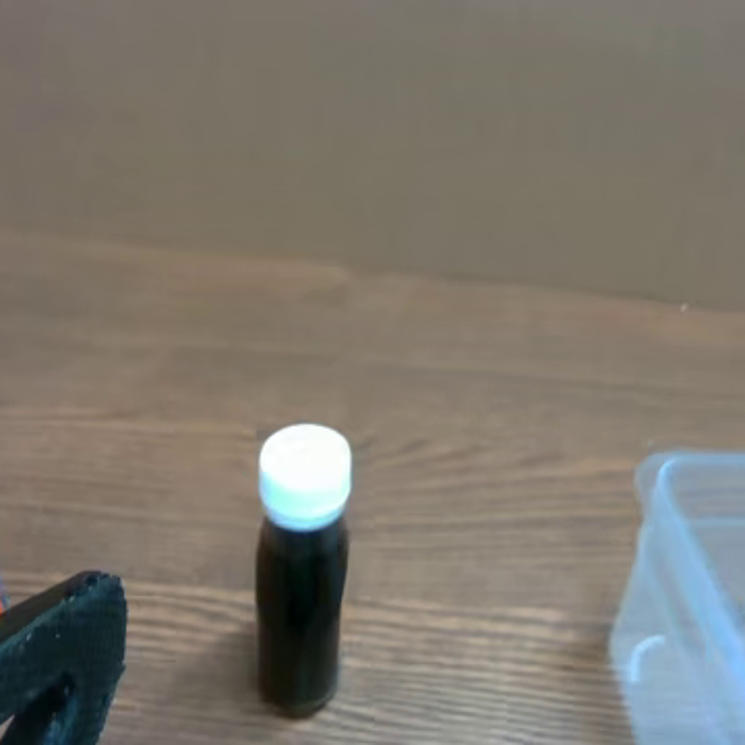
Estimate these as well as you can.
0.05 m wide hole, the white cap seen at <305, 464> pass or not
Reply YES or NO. YES
